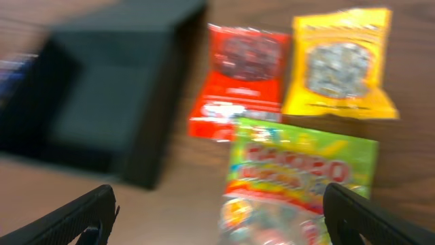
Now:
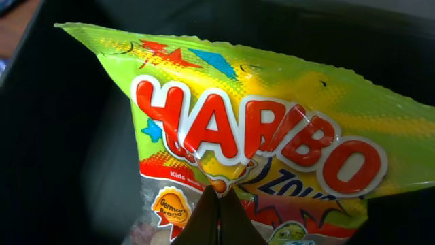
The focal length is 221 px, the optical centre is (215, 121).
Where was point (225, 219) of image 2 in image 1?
on the gripper
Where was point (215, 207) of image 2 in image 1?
on the gripper
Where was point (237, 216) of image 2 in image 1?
on the gripper
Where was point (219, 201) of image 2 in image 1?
on the gripper
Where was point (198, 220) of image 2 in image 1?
on the gripper
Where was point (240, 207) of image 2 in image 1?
on the gripper
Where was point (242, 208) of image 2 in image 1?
on the gripper
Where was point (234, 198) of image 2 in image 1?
on the gripper
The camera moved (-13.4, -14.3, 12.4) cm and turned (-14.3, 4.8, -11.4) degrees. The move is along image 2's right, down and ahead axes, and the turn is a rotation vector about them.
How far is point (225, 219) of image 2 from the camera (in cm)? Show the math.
Same point in image 1: it moves with the camera, so can't triangulate
Depth by eye ≈ 6.4 cm
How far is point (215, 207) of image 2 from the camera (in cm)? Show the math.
Same point in image 1: it moves with the camera, so can't triangulate
Depth by eye ≈ 7.2 cm
